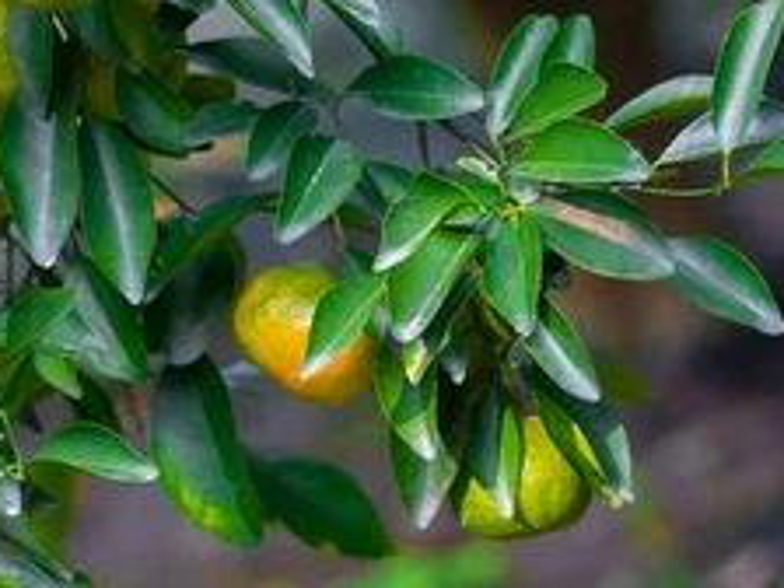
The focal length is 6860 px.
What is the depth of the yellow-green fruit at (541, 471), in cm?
228.3
